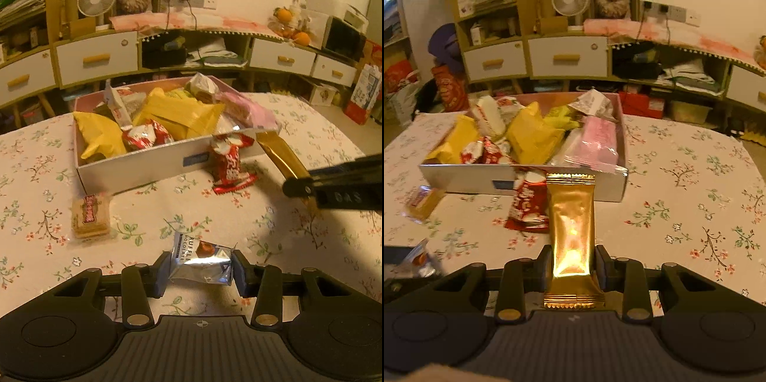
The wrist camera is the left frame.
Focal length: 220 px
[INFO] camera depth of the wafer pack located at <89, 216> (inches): 7
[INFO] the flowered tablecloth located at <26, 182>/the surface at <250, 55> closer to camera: flowered tablecloth located at <26, 182>
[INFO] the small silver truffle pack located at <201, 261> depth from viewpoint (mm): 138
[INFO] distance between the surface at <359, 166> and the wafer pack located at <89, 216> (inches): 11
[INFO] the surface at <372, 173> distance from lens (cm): 11
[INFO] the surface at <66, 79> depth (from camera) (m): 0.79
